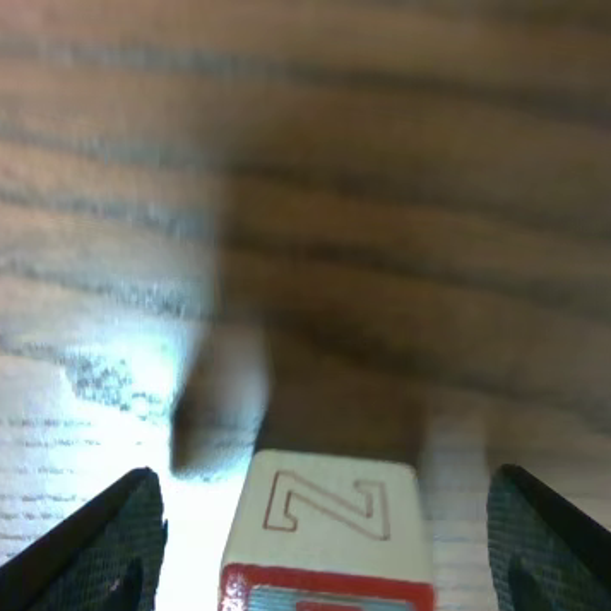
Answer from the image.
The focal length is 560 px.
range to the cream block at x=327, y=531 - 8.1cm
